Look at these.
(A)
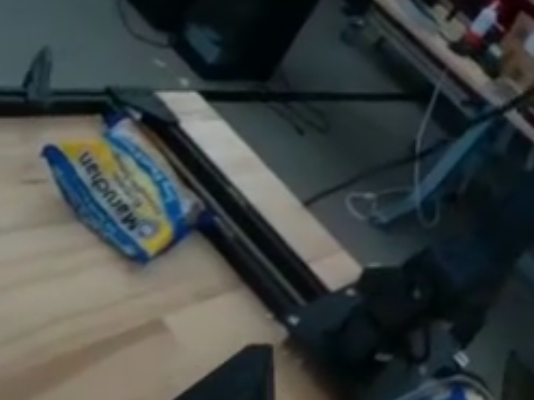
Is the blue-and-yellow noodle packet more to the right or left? Left
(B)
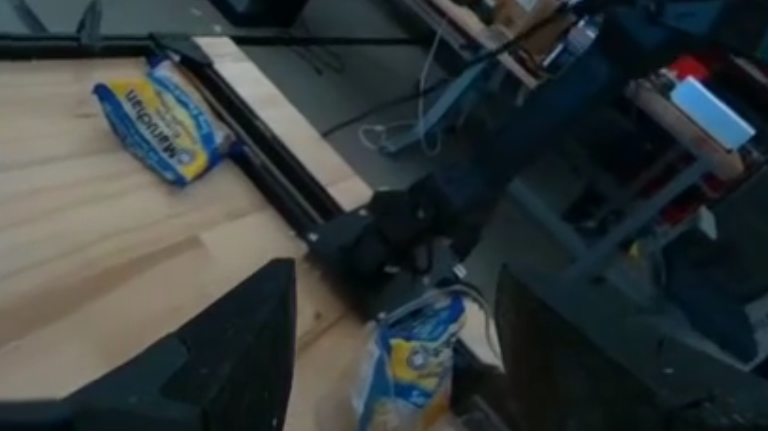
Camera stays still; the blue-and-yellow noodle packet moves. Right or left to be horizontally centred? Right
